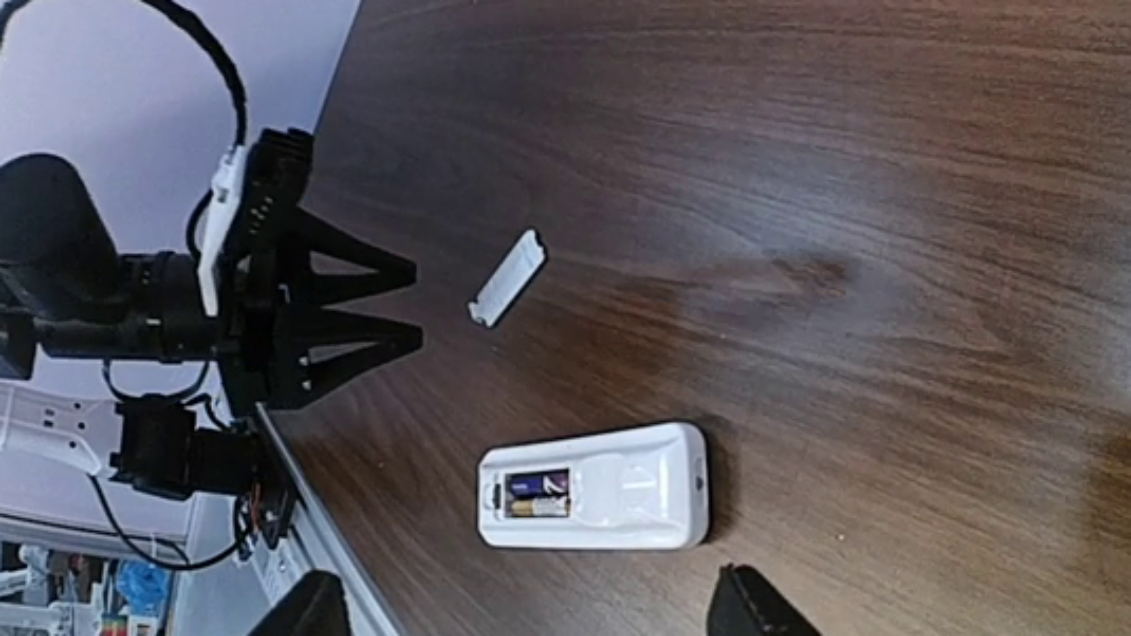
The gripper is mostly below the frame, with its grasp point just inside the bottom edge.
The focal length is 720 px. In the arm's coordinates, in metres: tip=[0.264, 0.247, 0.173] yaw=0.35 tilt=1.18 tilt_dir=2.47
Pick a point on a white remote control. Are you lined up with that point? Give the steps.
White remote control: pixel (622, 489)
Going straight down, the gripper lands at: (940, 551)
Error right in the image ≈ -0.115 m
Error up in the image ≈ 0.040 m
Image right, in the arm's axes = (cos(yaw), sin(yaw)) = (cos(0.35), sin(0.35)) = (0.939, 0.343)
Image up, in the arm's axes = (-sin(yaw), cos(yaw)) = (-0.343, 0.939)
Move = error right · image right + error up · image up = -0.115 · (0.939, 0.343) + 0.040 · (-0.343, 0.939) = (-0.122, -0.002) m
Goal = tip + move = (0.264, 0.247) + (-0.122, -0.002) = (0.142, 0.245) m
Distance to move = √((-0.122)² + (-0.002)²) = 0.122 m
Lined up (within 0.02 m)? 0.122 ≥ 0.02, so no
